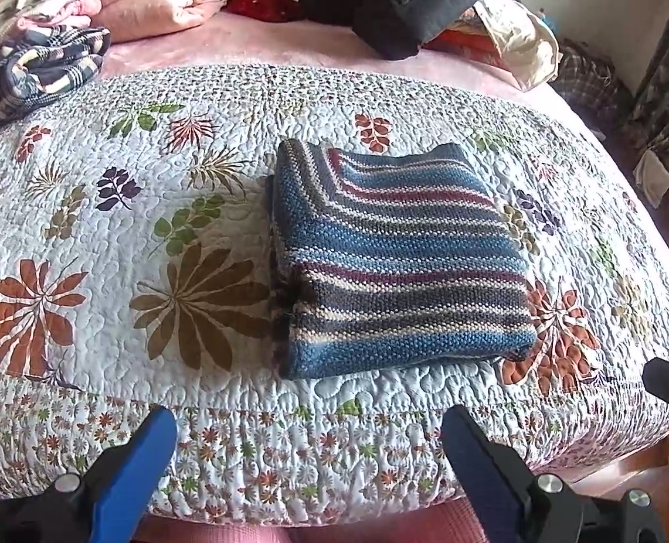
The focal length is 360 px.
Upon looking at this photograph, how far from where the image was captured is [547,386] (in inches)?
12.71

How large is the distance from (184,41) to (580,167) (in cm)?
94.9

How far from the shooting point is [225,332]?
12.94 inches

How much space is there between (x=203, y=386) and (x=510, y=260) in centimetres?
31.7

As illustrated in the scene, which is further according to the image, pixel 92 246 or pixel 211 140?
pixel 211 140

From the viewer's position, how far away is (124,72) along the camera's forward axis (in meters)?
0.610

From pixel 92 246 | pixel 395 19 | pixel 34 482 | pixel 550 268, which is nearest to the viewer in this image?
pixel 34 482

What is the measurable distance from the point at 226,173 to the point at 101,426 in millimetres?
333

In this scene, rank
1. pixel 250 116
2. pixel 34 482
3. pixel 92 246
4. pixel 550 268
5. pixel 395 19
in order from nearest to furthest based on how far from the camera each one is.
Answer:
pixel 34 482 < pixel 92 246 < pixel 550 268 < pixel 250 116 < pixel 395 19

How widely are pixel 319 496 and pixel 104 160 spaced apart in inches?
20.73

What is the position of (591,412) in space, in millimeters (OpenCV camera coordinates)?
(287, 142, 300)

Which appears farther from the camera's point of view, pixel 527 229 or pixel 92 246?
pixel 527 229

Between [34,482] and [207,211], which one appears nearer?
[34,482]

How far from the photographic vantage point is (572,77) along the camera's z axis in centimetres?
166.7

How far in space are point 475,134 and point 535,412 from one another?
487mm

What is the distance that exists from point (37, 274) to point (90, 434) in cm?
22.3

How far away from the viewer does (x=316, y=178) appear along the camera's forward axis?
1.102 ft

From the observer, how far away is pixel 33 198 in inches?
15.52

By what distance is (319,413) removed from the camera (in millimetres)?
294

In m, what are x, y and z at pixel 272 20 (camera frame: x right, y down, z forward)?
(-0.154, -0.716, 0.825)

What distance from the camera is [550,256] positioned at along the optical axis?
45.0 centimetres

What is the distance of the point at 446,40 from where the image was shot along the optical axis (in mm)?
807

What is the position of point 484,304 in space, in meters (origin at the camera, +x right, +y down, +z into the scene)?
(0.134, 0.027, 0.303)
